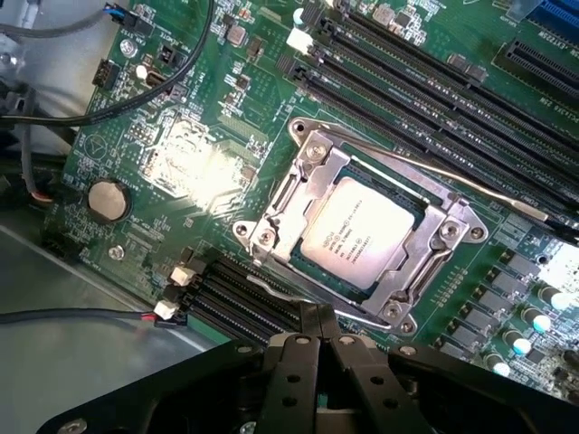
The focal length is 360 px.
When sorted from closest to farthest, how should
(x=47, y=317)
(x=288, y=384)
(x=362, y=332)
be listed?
(x=288, y=384)
(x=47, y=317)
(x=362, y=332)

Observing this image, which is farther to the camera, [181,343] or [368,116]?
[181,343]

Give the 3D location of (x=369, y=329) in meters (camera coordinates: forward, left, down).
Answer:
(0.177, -0.040, 0.054)

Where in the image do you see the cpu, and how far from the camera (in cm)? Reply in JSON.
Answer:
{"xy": [357, 233], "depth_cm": 16.1}

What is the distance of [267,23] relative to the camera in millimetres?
156

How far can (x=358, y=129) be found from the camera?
6.22 inches

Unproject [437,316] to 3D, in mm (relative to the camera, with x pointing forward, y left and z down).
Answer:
(172, -72, 46)

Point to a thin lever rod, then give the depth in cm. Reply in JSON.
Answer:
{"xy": [470, 185], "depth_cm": 15.7}

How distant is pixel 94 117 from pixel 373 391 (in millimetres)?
141

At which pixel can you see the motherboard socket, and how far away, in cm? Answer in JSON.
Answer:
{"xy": [272, 221], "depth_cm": 16.8}

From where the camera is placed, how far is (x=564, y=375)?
170 mm

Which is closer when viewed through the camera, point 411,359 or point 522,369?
point 411,359

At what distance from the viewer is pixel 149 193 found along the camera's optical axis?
7.05 inches

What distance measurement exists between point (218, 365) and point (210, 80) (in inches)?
4.95

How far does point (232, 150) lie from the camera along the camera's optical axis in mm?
169

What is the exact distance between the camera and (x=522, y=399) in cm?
8.0

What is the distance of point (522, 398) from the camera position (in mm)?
80

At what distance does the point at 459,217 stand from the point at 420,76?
0.064 m

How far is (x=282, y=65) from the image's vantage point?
0.461ft

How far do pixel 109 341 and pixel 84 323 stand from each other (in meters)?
0.015
